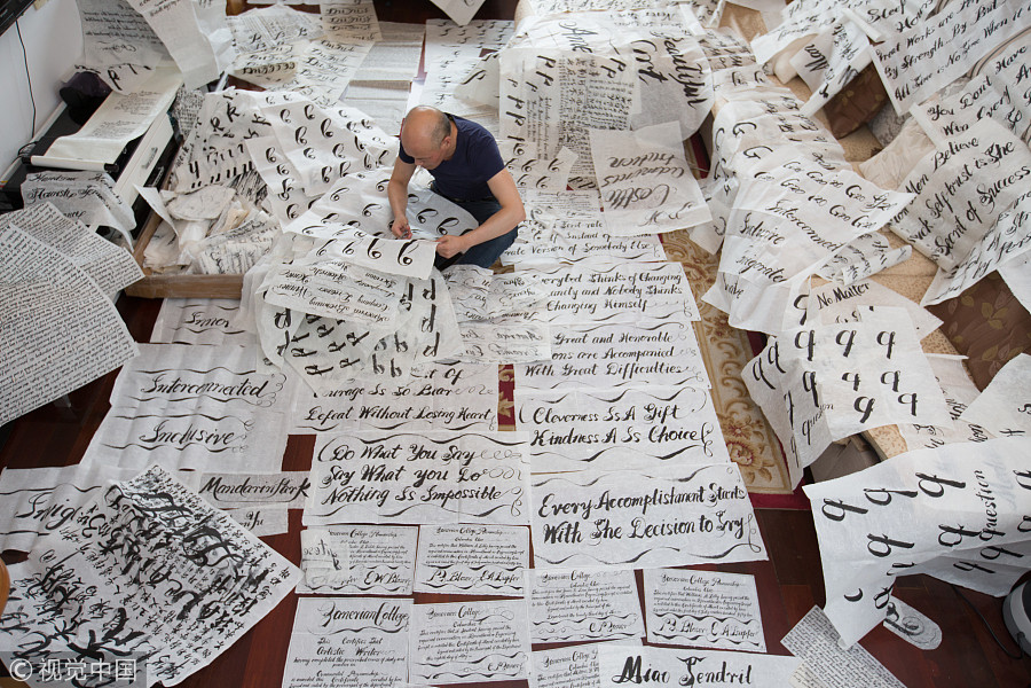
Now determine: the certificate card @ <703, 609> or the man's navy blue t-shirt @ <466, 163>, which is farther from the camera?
The man's navy blue t-shirt.
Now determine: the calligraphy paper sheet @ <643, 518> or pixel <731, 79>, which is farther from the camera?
Pixel <731, 79>.
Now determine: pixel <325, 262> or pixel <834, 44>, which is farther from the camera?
Pixel <834, 44>.
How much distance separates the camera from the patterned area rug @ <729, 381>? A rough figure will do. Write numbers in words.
Two hundred seventy centimetres.
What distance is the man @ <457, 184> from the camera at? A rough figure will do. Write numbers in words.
Two hundred eighty-four centimetres.
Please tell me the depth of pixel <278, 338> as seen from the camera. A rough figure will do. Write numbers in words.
Two hundred sixty-four centimetres.
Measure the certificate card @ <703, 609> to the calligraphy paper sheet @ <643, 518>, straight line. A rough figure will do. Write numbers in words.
Thirty centimetres.
